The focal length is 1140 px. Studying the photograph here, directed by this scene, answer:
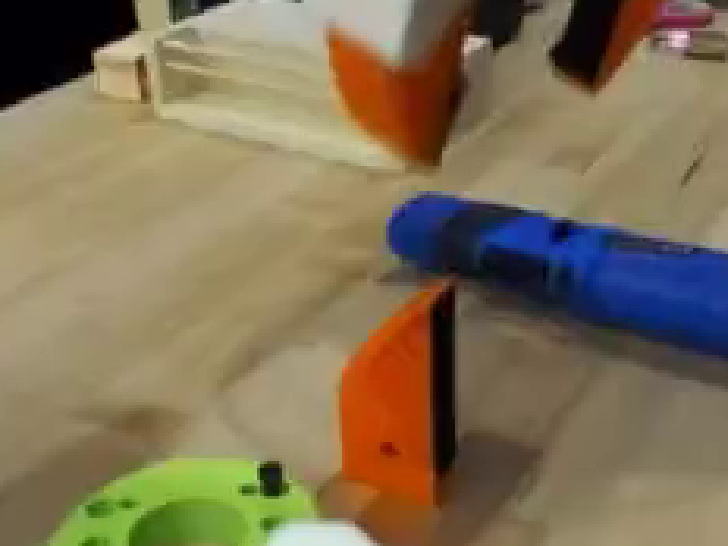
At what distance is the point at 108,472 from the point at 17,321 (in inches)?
5.08

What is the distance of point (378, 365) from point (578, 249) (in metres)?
0.150

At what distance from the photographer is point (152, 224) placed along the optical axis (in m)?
0.637

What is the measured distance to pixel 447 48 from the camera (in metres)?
0.321

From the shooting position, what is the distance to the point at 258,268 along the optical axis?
0.591m

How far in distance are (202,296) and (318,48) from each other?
218mm

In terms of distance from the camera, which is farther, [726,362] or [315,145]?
[315,145]

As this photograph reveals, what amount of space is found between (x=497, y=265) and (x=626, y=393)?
93 mm

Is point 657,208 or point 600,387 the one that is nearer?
point 600,387

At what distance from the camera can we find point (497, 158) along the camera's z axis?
0.703 metres

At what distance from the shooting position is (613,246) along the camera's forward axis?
0.512 m

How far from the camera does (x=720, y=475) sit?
16.88 inches

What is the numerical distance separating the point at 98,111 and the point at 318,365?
0.336 m

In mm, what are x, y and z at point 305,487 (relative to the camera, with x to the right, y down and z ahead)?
(-21, 81, 437)

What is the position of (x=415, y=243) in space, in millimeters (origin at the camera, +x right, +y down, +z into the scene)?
(26, -14, 563)

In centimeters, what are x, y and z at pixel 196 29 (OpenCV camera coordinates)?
(-10.1, -15.1, 76.1)

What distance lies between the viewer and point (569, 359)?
0.505 metres

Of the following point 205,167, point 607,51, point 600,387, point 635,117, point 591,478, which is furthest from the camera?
point 635,117

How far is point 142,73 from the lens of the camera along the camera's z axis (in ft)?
2.583

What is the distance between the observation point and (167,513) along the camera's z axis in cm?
40.4

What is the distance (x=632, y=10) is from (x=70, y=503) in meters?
0.269

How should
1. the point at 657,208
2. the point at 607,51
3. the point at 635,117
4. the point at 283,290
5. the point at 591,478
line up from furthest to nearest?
the point at 635,117
the point at 657,208
the point at 283,290
the point at 591,478
the point at 607,51

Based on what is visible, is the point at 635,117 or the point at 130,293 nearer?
the point at 130,293
